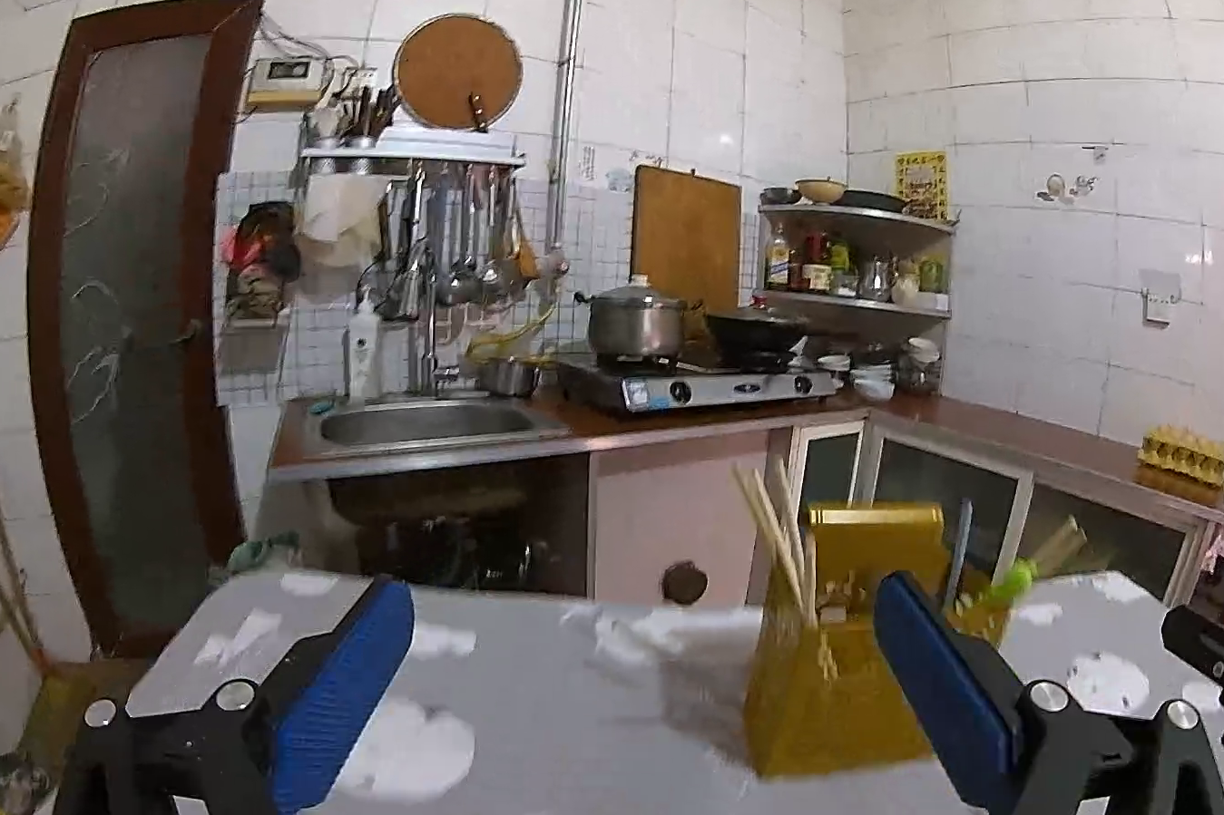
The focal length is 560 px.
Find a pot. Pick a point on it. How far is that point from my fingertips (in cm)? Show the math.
Where the fingertips would meet: pixel (639, 568), depth ≈ 13.1 cm
Pot: pixel (632, 321), depth ≈ 133.2 cm
Forward = object depth − fingertip depth = 133.2 − 13.1 = 120.1 cm
Right of the fingertips ≈ -1.8 cm
Down from the fingertips ≈ -27.8 cm
Straight-line distance = √(forward² + right² + down²) = √(120.1² + (-1.8)² + (-27.8)²) = 123.3 cm
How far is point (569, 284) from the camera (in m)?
1.616
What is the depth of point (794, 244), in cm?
196.5
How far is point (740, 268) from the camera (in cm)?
195.3
